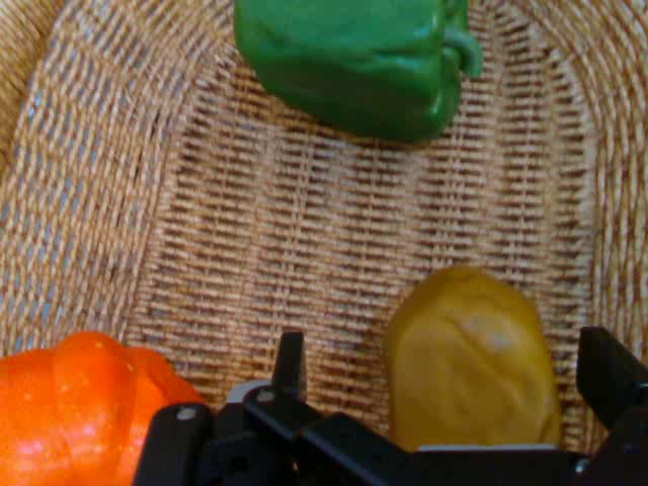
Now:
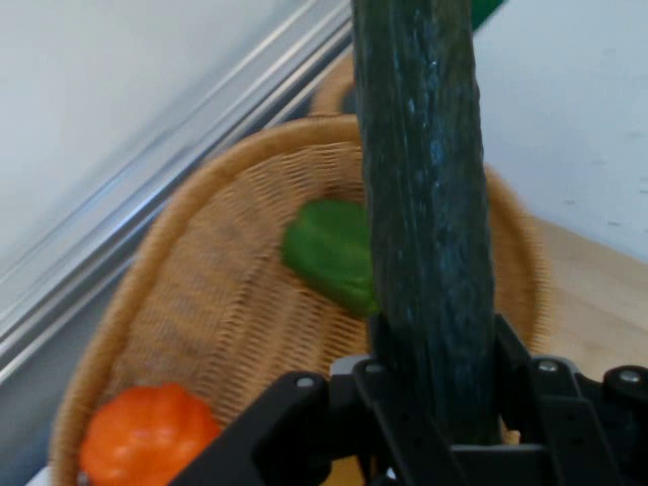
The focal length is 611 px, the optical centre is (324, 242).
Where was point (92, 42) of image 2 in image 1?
out of view
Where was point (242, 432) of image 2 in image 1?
on the gripper
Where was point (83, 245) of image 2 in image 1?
out of view
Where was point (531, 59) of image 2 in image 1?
out of view
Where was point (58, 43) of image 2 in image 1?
out of view
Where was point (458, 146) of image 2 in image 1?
out of view
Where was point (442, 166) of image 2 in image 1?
out of view
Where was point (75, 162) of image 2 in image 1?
out of view
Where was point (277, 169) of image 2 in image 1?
out of view
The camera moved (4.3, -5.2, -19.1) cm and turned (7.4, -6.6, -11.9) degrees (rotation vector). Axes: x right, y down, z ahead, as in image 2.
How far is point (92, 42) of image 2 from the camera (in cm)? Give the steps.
Same point in image 1: out of view, so can't triangulate
Depth by eye ≈ 50.9 cm
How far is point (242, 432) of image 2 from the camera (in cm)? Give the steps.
Same point in image 1: it moves with the camera, so can't triangulate
Depth by eye ≈ 11.7 cm
